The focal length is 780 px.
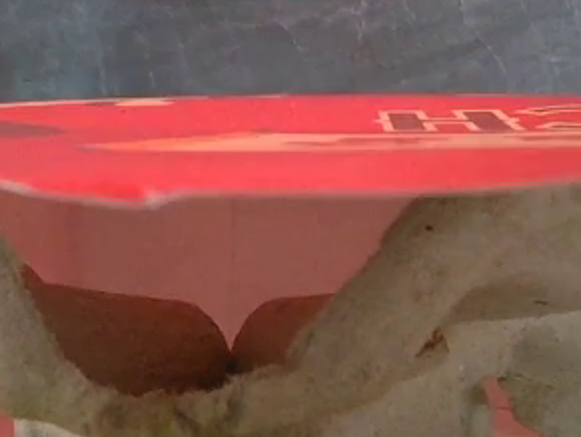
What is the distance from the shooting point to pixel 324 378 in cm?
7.1

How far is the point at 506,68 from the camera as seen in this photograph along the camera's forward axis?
30.1 centimetres

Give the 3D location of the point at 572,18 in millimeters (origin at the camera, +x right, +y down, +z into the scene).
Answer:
(102, -74, 297)

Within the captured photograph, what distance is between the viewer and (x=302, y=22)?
307 millimetres

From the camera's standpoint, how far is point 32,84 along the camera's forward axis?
0.322 meters

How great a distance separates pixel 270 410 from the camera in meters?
0.071

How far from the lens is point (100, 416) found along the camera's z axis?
0.233 feet

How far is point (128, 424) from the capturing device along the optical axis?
71mm

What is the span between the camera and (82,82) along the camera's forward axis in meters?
0.319

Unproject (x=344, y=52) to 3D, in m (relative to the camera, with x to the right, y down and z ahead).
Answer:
(0.020, -0.065, 0.307)

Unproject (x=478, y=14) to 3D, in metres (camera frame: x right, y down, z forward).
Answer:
(0.070, -0.077, 0.300)

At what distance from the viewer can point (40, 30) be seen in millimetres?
320
